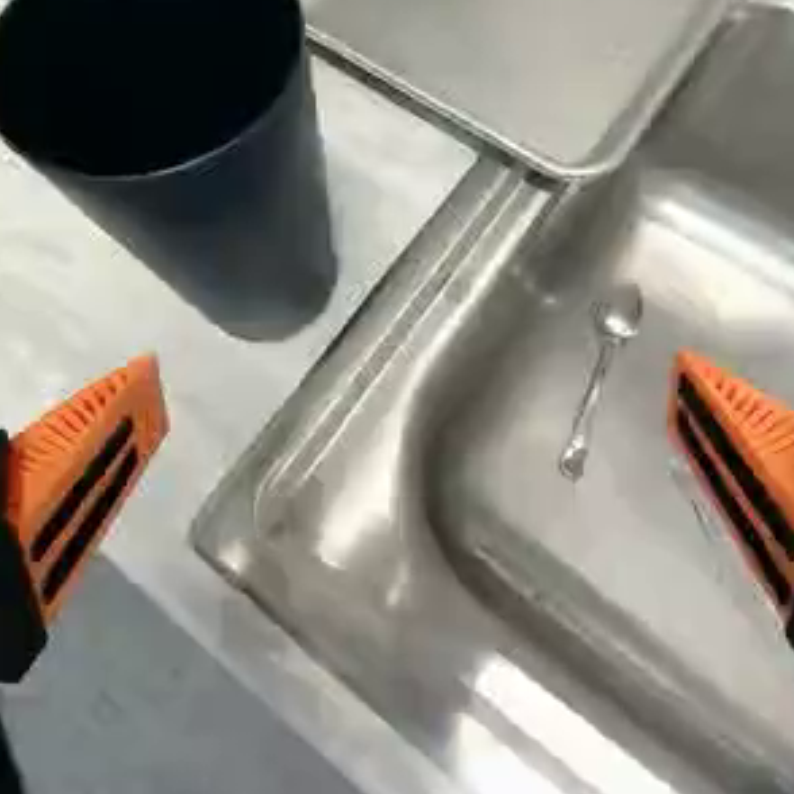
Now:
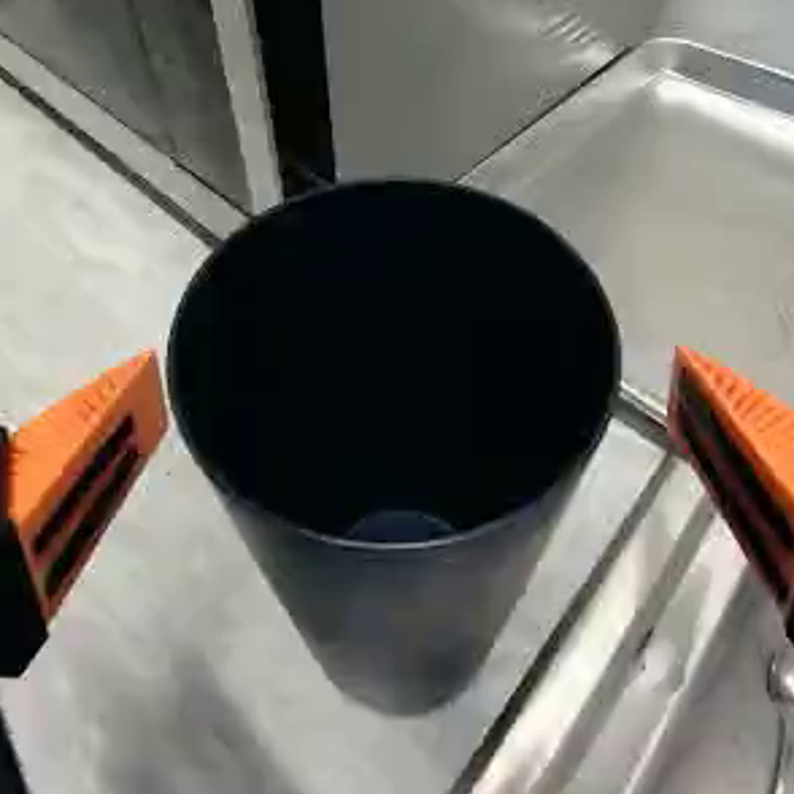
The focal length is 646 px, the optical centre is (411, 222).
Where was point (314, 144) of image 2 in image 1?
out of view
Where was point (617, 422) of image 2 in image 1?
[433, 128]
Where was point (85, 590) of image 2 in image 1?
[28, 291]
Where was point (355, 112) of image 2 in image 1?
out of view
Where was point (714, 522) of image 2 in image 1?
[508, 199]
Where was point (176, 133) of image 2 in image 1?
out of view
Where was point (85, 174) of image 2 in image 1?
out of view
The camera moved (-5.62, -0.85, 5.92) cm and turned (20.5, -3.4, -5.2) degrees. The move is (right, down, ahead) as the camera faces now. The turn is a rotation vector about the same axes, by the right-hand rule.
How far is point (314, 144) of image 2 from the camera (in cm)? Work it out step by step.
Match in image 1: out of view, so can't triangulate
Estimated depth ≈ 25.2 cm
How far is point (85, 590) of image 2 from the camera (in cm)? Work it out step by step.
Match in image 1: (28, 291)
Lens distortion: small
Without the rotation = (28, 291) rotated by (-20.5, 3.4, 5.2) degrees = (28, 500)
Shift in y = 500 - 590 = -90 px
Pixels from centre = 500 - 222 = 278 px
Depth = (focal length · move down - pixels from centre · move ahead) / shift = (646 · (-0.85) - 278 · 5.92) / (-90) = (-549.1 - 1645.76) / (-90) = -2194.86 / (-90) = 24.4 cm
